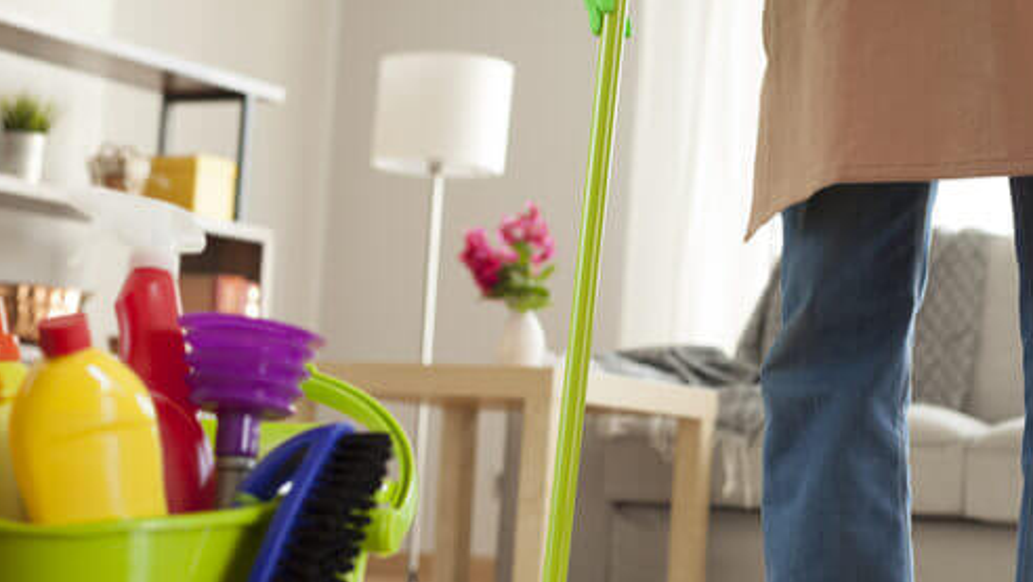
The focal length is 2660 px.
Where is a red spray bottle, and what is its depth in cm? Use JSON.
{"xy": [160, 333], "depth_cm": 193.4}
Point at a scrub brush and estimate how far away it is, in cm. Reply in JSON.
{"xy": [307, 545], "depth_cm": 181.8}
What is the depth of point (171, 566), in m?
1.82
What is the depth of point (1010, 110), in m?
2.46
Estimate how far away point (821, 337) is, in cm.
262.9
